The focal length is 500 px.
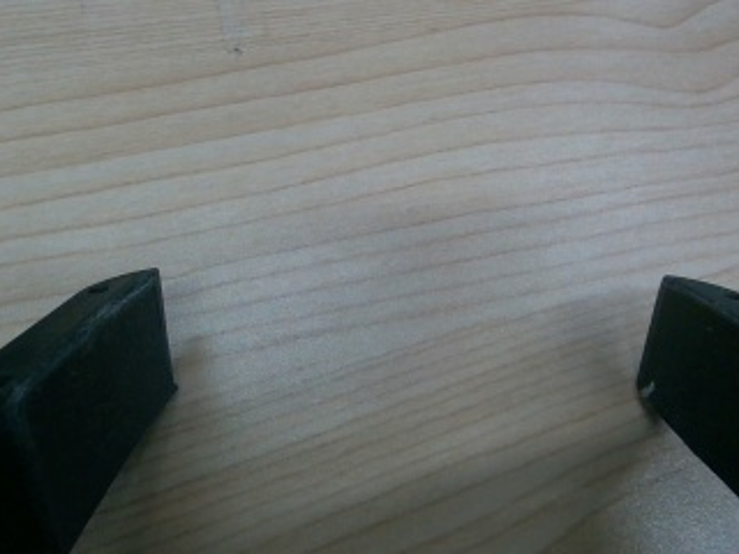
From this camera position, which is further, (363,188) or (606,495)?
(363,188)

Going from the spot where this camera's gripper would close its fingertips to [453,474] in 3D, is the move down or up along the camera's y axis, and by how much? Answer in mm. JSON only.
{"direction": "down", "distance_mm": 34}

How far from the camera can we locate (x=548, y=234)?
0.13 metres

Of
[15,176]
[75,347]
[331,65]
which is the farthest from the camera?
[331,65]

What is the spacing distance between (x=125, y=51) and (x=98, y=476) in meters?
0.12

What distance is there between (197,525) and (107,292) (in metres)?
0.05

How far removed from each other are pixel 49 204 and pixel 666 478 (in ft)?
0.52

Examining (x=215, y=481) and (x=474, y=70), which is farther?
(x=474, y=70)

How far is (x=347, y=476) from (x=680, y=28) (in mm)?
174

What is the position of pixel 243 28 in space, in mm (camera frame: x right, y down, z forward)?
(-38, -75, 150)

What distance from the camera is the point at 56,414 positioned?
0.06 m

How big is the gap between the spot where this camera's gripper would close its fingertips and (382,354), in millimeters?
11

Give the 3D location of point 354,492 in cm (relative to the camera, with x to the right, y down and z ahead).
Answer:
(-0.3, 4.5, 10.3)

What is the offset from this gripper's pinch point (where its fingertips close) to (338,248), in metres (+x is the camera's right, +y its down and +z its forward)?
(-0.015, -0.015, 0.011)

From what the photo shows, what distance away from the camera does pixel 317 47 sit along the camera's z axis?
0.15m

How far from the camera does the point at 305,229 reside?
0.13 metres

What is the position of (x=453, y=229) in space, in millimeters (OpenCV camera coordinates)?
(21, -12, 129)

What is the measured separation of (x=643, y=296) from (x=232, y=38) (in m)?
0.14

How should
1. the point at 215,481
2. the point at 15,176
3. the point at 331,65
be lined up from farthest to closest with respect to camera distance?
1. the point at 331,65
2. the point at 15,176
3. the point at 215,481

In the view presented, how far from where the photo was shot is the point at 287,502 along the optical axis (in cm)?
10.2

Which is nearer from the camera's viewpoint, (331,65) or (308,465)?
(308,465)

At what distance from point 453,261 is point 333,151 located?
0.04 m

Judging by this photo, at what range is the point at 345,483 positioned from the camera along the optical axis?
10.4 cm

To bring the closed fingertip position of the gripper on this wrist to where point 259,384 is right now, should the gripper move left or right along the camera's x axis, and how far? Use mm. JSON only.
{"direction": "left", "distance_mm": 31}

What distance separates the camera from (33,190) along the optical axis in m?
0.12

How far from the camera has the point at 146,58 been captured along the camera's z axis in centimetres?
14.3

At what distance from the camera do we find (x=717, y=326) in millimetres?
79
